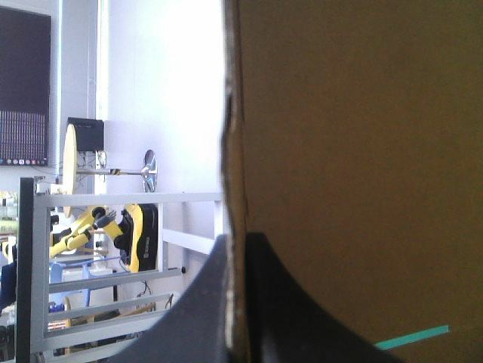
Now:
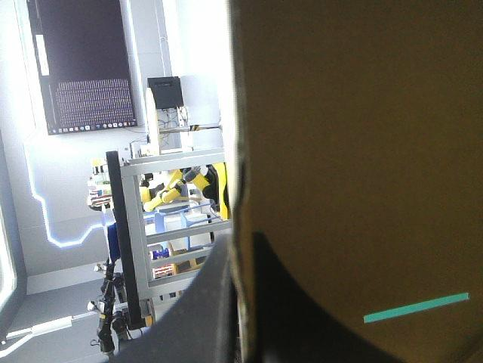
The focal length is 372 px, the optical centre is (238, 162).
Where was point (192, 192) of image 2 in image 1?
[98, 244]
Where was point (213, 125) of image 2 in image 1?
[135, 171]
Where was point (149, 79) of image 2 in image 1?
[69, 119]
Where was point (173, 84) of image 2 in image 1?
[96, 127]
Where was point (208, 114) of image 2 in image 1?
[129, 162]
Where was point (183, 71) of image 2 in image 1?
[108, 115]
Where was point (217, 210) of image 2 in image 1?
[127, 263]
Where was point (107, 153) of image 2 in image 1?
[22, 178]
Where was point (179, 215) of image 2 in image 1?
[80, 269]
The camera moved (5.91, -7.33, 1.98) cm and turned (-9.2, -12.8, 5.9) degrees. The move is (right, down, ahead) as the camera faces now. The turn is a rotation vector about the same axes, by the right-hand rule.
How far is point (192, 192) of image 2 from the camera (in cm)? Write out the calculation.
Match in image 1: (98, 244)
Lens distortion: small
Corrected for the turn = (98, 244) rotated by (9.2, 12.8, -5.9) degrees = (194, 189)
Parallax in y = 189 - 192 = -3 px, too small to triangulate
Depth by eye ~ 461.8 cm
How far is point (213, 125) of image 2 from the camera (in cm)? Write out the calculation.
Match in image 1: (135, 171)
Lens distortion: small
Corrected for the turn = (135, 171) rotated by (9.2, 12.8, -5.9) degrees = (219, 118)
Parallax in y = 118 - 125 = -7 px, too small to triangulate
Depth by eye ~ 394.7 cm
